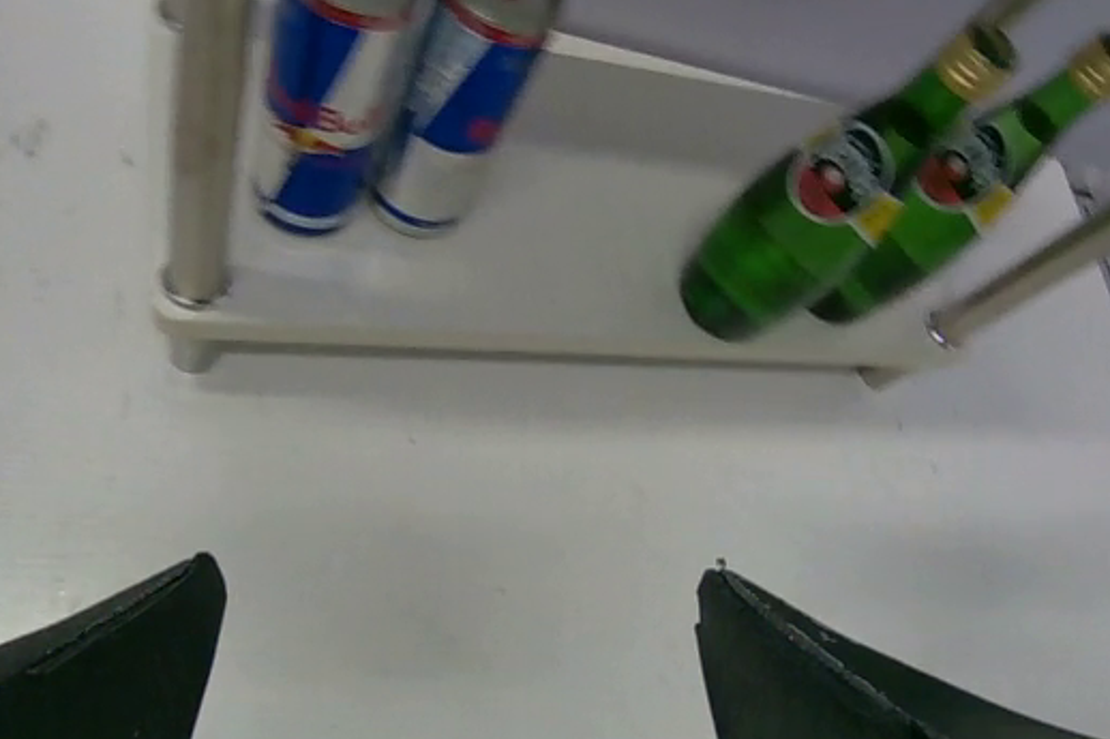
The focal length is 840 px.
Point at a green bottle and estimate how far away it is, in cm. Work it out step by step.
Pixel: (823, 202)
Edges: (701, 326), (996, 30)
Apparent size = sqrt((996 - 701)**2 + (326 - 30)**2) = 418 px
Real size ~ 18.4 cm
Distance = focal length * real size / apparent size = 840 * 18.4 / 418 = 37.0 cm
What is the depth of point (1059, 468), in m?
0.635
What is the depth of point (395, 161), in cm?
38.3
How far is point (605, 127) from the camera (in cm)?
49.9
